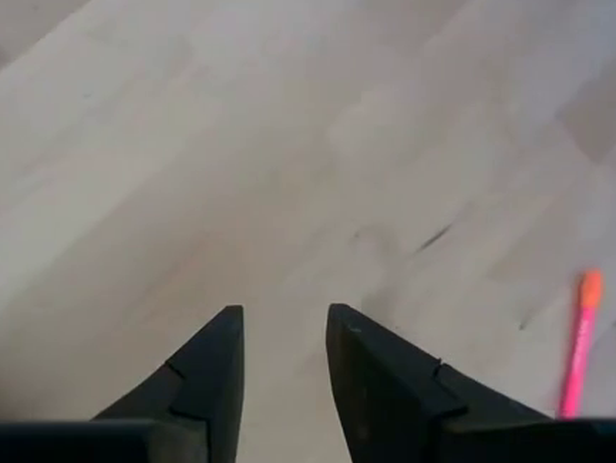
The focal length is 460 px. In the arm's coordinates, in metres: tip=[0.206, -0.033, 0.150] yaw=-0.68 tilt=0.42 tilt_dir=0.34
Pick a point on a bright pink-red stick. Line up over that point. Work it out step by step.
Bright pink-red stick: pixel (592, 282)
Where the gripper would land: (195, 283)
Error right in the image ~ 0.274 m
Error up in the image ~ -0.003 m
Image right, in the arm's axes = (cos(yaw), sin(yaw)) = (cos(-0.68), sin(-0.68)) = (0.778, -0.629)
Image up, in the arm's axes = (-sin(yaw), cos(yaw)) = (0.629, 0.778)
Move = error right * image right + error up * image up = 0.274 * (0.778, -0.629) + (-0.003) * (0.629, 0.778) = (0.211, -0.175) m
Goal = tip + move = (0.206, -0.033) + (0.211, -0.175) = (0.417, -0.208) m
Distance to move = sqrt(0.211**2 + (-0.175)**2) = 0.274 m
Lined up before moving (within 0.02 m)? 0.274 >= 0.02, so no
